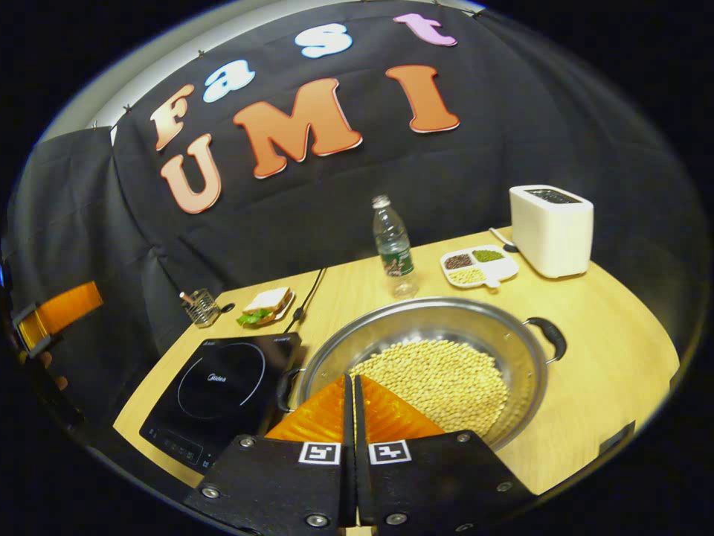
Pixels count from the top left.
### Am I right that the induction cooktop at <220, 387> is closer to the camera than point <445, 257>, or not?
Yes

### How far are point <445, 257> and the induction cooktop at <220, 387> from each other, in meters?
~0.566 m

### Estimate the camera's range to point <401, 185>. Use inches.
~27.6 in

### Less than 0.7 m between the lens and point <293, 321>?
Yes

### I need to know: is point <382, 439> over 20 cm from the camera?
No

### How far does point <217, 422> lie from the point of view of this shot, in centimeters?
~21.8 cm

